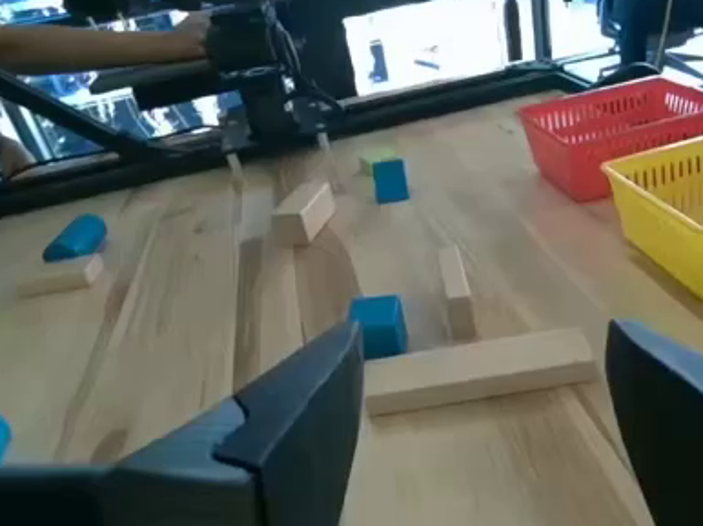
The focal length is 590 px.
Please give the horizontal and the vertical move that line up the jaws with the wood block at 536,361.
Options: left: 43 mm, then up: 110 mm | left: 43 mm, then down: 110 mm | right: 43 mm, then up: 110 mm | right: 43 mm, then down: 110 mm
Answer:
right: 43 mm, then down: 110 mm
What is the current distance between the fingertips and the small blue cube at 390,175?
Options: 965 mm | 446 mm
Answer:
446 mm
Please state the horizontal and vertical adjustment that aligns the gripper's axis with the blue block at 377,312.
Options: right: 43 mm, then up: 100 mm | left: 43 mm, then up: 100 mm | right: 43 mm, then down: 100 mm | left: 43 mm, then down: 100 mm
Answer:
left: 43 mm, then down: 100 mm
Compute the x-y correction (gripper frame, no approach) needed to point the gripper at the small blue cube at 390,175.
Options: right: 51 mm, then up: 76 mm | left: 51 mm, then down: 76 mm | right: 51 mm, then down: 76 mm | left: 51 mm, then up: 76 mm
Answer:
left: 51 mm, then down: 76 mm
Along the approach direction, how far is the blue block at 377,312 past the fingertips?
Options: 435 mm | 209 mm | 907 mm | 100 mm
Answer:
209 mm
